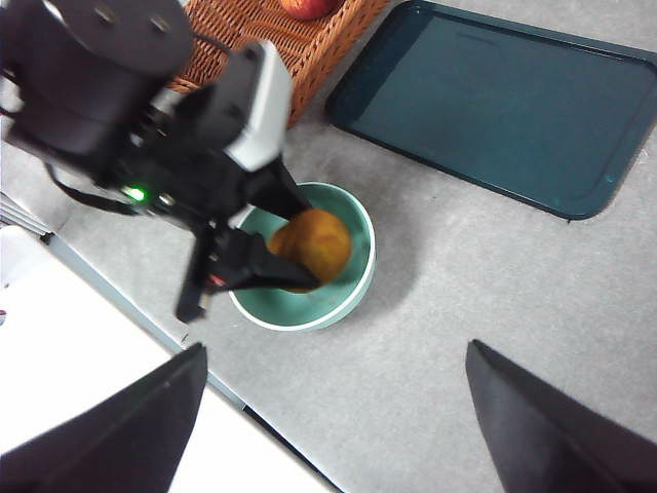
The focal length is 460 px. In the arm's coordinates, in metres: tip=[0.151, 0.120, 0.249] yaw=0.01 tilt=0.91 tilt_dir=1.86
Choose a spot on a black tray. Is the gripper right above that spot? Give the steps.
Black tray: pixel (494, 103)
Spot straight below the gripper: (447, 440)
Offset right in the image ≈ 0.070 m
Offset up in the image ≈ 0.270 m
Image right, in the arm's axes = (cos(yaw), sin(yaw)) = (cos(0.01), sin(0.01)) = (1.000, 0.010)
Image up, in the arm's axes = (-sin(yaw), cos(yaw)) = (-0.010, 1.000)
Move = offset right × image right + offset up × image up = 0.070 × (1.000, 0.010) + 0.270 × (-0.010, 1.000) = (0.067, 0.271) m
Target = tip + move = (0.151, 0.120) + (0.067, 0.271) = (0.218, 0.391) m
Length of the move = √(0.067² + 0.271²) = 0.279 m
Lined up (within 0.02 m)? 0.279 ≥ 0.02, so no
